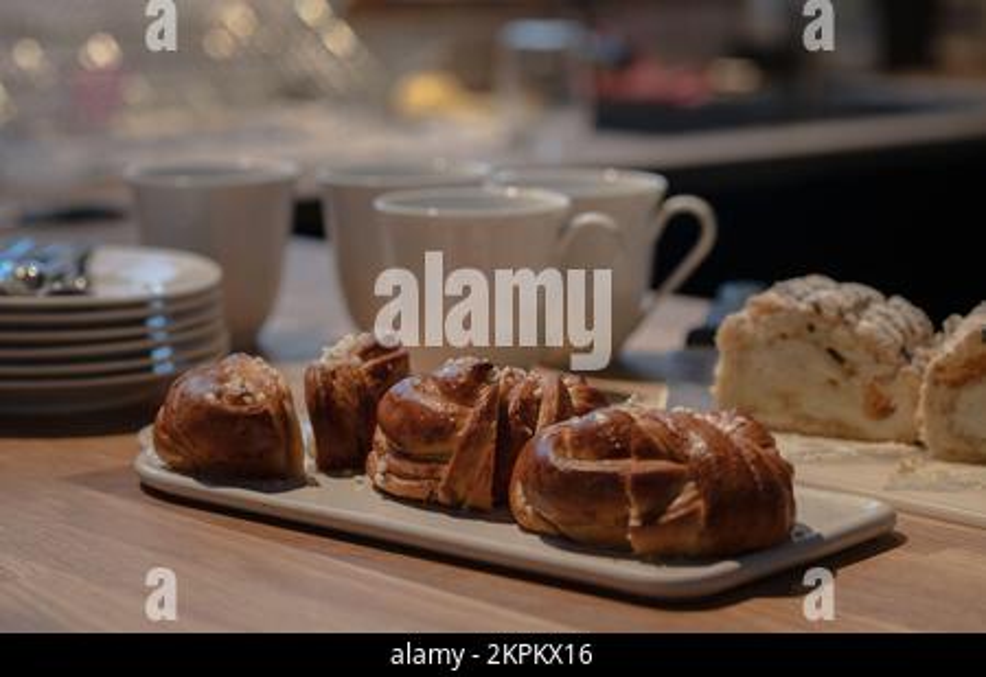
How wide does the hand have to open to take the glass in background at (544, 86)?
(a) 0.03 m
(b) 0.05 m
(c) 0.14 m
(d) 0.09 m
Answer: d
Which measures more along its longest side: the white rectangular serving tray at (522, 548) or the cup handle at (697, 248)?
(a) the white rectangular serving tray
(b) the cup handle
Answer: a
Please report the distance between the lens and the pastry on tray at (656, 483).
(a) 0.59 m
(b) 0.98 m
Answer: b
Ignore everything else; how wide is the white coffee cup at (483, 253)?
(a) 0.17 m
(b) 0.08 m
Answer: b
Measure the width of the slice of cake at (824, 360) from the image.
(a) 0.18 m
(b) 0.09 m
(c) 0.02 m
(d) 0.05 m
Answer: b
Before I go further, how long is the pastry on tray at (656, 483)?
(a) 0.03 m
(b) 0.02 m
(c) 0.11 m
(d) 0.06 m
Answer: c
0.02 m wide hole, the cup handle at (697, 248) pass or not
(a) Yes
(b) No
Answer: b
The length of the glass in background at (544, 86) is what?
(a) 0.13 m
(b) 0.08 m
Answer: a
